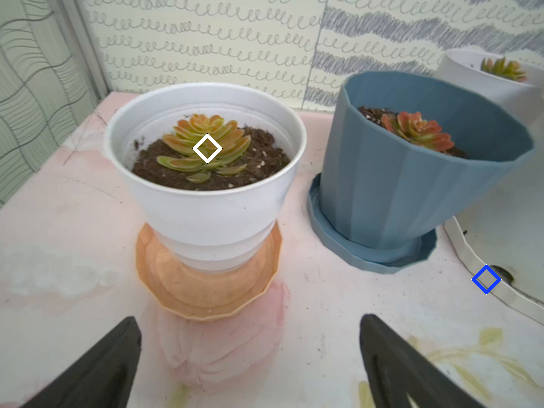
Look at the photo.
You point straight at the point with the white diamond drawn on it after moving 2.9 centimeters to the left and 4.5 centimeters up.
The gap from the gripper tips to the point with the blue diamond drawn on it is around 26.0 centimeters.
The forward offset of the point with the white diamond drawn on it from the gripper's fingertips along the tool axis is 9.3 centimeters.
